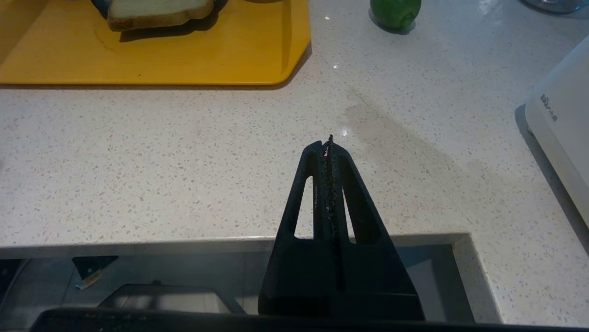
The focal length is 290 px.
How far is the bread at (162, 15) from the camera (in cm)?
36.9
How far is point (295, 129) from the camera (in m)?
0.34
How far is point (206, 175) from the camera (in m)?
0.30
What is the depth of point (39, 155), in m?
0.31
